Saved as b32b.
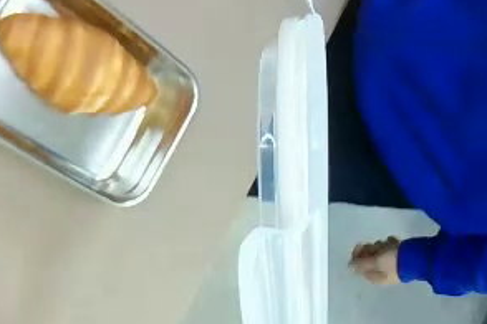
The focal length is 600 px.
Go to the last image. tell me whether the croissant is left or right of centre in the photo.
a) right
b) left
b)
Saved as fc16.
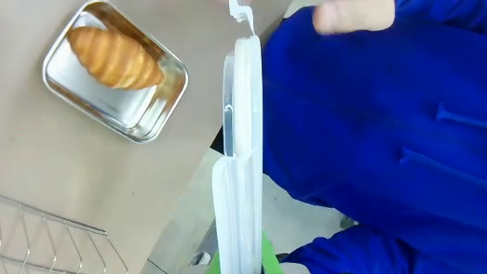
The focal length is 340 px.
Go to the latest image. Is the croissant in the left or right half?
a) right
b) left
b)
